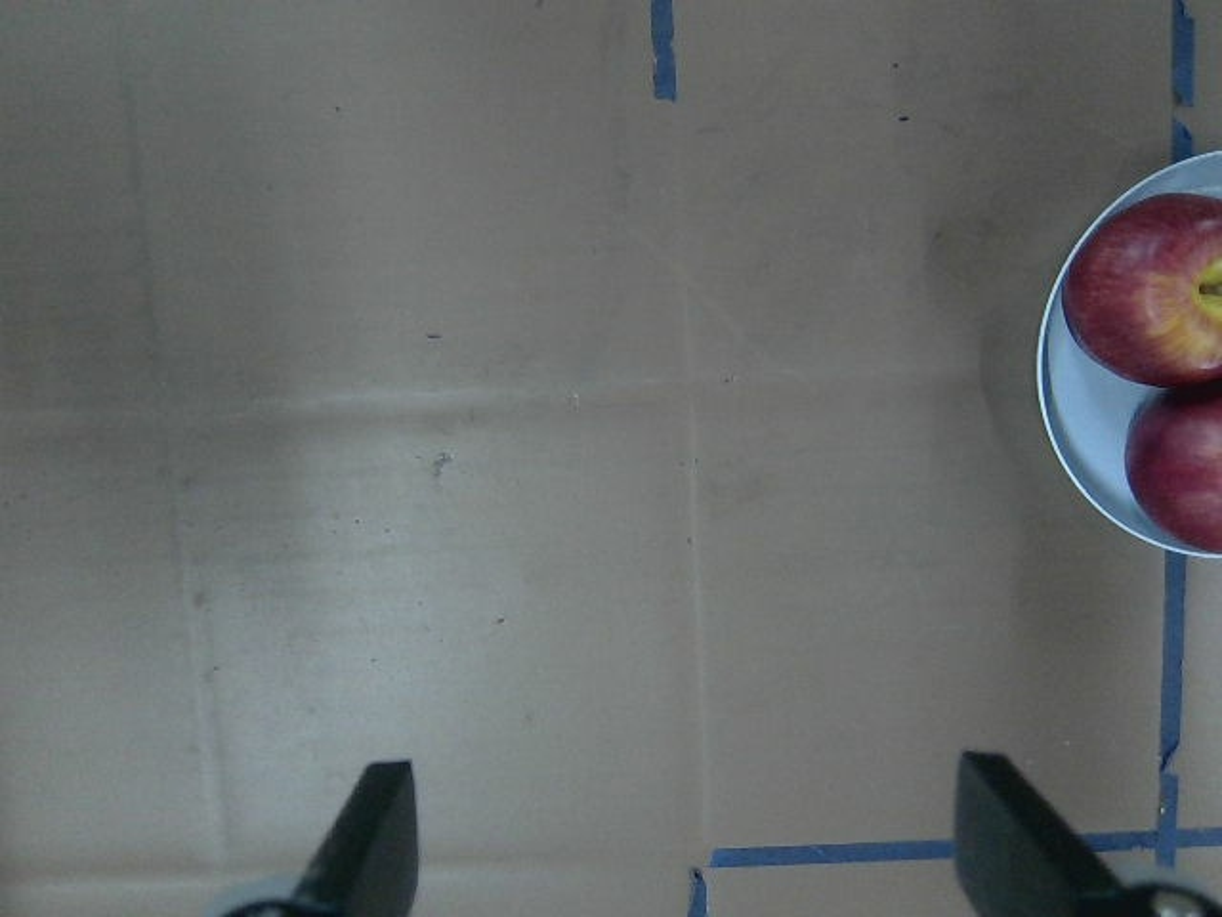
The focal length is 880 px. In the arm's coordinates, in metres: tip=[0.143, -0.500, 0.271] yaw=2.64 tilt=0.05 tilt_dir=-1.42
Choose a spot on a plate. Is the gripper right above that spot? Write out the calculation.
Plate: pixel (1068, 402)
Spot straight below the gripper: (659, 549)
Gap right in the image ≈ 0.189 m
Gap up in the image ≈ 0.068 m
Image right, in the arm's axes = (cos(yaw), sin(yaw)) = (cos(2.64), sin(2.64)) = (-0.877, 0.481)
Image up, in the arm's axes = (-sin(yaw), cos(yaw)) = (-0.481, -0.877)
Move = gap right × image right + gap up × image up = 0.189 × (-0.877, 0.481) + 0.068 × (-0.481, -0.877) = (-0.198, 0.031) m
Goal = tip + move = (0.143, -0.500) + (-0.198, 0.031) = (-0.055, -0.469) m
Distance to move = √((-0.198)² + 0.031²) = 0.200 m
Lined up (within 0.02 m)? 0.200 ≥ 0.02, so no
